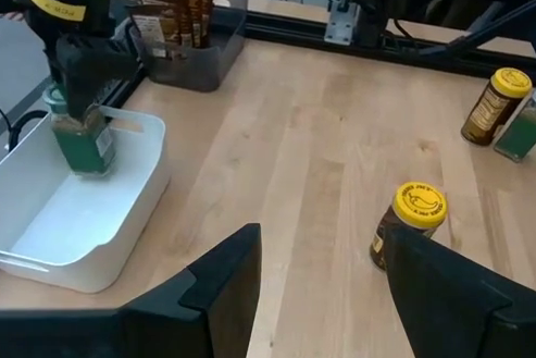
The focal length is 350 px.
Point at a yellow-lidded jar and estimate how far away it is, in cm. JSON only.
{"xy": [418, 211], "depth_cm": 32.0}
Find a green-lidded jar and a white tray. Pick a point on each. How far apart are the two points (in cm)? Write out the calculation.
Green-lidded jar: at (84, 135), depth ≈ 38.6 cm
White tray: at (50, 222), depth ≈ 40.0 cm
Difference across the image ≈ 10.8 cm
Depth difference = 40.0 − 38.6 = 1.4 cm
Straight-line distance = √(difference across the image² + depth difference²) = √(10.8² + 1.4²) = 10.9 cm
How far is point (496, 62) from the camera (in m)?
0.677
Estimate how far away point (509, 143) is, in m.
0.514
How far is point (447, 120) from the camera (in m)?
0.577
